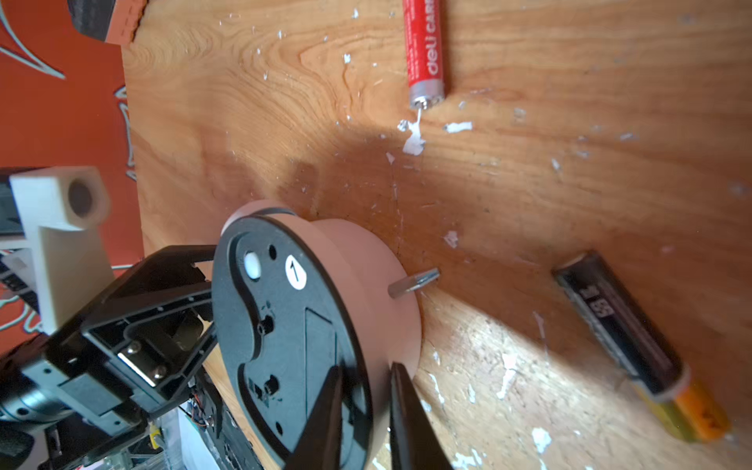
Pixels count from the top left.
**If every pixel's x is replaced by image width minus x, does the black battery at x=623, y=326 then sit to the right or left of the red battery at x=425, y=53?
[a] right
[b] left**
b

**If this image were projected onto a thin translucent screen, which side of the red battery at x=425, y=53 would the black battery at x=623, y=326 seem to be on, right or left, to someone standing behind the screen?
[a] right
[b] left**
b

**Scanning the photo from top to bottom, do you reach the red battery at x=425, y=53 after the black battery at x=623, y=326?
[a] yes
[b] no**
b

